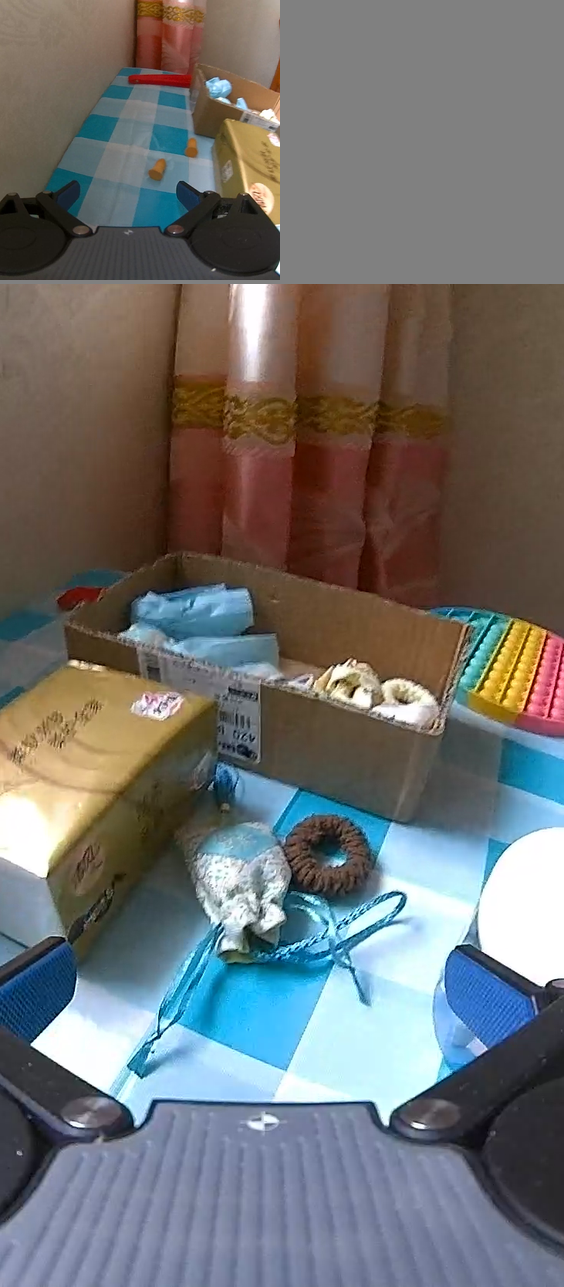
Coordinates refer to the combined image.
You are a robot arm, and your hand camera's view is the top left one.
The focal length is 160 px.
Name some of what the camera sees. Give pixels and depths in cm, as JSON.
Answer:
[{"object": "red folded fan", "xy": [160, 81], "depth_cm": 34.7}]

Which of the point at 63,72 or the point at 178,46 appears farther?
the point at 178,46

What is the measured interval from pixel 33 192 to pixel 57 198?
0.080 metres

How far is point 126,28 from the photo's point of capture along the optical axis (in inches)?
14.67

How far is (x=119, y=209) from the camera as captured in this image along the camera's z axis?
15.2cm

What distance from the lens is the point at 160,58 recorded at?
1.673ft

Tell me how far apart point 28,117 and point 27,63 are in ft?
0.164

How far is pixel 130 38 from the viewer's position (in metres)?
0.434

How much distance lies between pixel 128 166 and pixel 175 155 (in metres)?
0.063

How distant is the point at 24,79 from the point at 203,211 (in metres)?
0.164

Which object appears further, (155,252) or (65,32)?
(65,32)

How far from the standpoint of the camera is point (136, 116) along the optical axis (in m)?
0.263

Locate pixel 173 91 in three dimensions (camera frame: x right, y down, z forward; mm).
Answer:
(75, -106, 335)

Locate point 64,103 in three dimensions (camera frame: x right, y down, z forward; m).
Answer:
(-0.094, -0.047, 0.183)

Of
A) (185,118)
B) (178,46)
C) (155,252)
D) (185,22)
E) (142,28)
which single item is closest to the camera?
(155,252)

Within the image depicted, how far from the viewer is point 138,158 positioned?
0.661ft

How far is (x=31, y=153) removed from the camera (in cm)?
13.3

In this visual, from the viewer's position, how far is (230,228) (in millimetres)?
52
